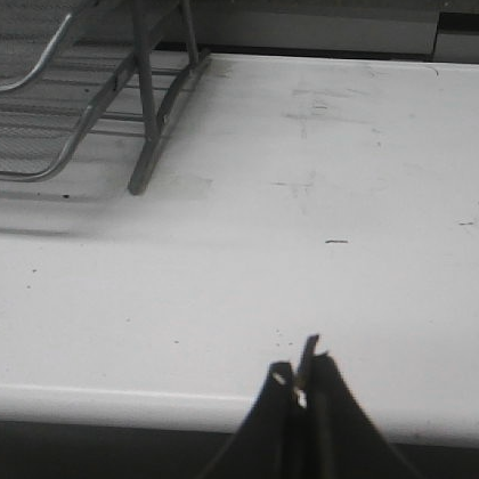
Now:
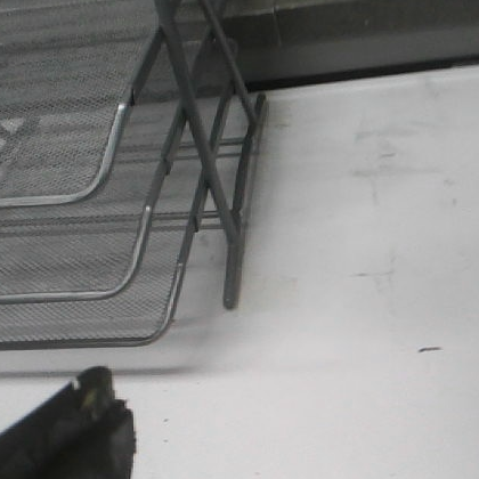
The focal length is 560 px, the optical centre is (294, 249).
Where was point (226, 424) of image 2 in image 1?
[104, 279]
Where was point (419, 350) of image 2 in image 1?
[325, 242]
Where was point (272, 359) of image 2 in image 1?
[169, 235]
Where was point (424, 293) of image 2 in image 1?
[338, 202]
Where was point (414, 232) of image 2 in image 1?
[336, 159]
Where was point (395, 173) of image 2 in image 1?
[325, 119]
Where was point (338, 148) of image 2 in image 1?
[273, 97]
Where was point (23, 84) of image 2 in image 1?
out of view
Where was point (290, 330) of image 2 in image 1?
[194, 215]
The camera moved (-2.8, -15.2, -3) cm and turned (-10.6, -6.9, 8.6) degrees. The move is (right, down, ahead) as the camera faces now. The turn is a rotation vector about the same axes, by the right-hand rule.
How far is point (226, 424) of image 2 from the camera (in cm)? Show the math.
Match in image 1: (104, 279)
Lens distortion: small
With the camera's turn undone = (104, 279) rotated by (10.6, 6.9, -8.6) degrees = (175, 198)
Shift in y = 198 - 424 = -226 px
Pixels from centre = 198 - 249 = -51 px
Depth = (focal length × move down - pixels from centre × move ahead) / shift = (560 × (-15.2) - (-51) × (-3)) / (-226) = (-8512 - 153) / (-226) = -8665 / (-226) = 38.3 cm
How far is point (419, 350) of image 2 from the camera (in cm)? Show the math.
Match in image 1: (325, 242)
Lens distortion: small
With the camera's turn undone = (325, 242) rotated by (10.6, 6.9, -8.6) degrees = (385, 126)
Shift in y = 126 - 350 = -224 px
Pixels from centre = 126 - 249 = -123 px
Depth = (focal length × move down - pixels from centre × move ahead) / shift = (560 × (-15.2) - (-123) × (-3)) / (-224) = (-8512 - 369) / (-224) = -8881 / (-224) = 39.6 cm
